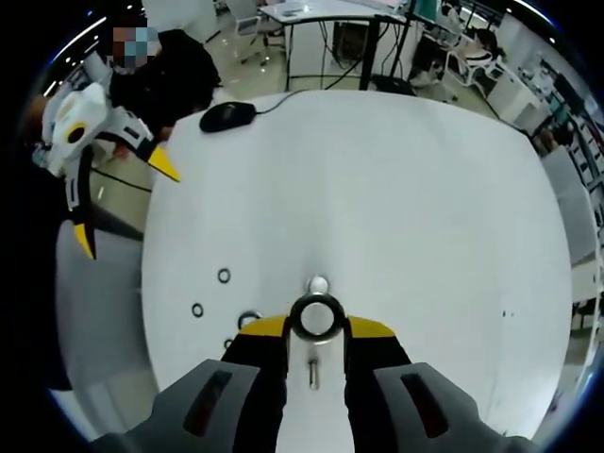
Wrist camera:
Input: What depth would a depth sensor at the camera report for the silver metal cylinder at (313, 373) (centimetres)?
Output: 16.9
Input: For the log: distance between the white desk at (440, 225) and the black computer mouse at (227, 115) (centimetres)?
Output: 37.8
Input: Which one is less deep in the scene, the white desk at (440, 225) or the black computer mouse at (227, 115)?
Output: white desk
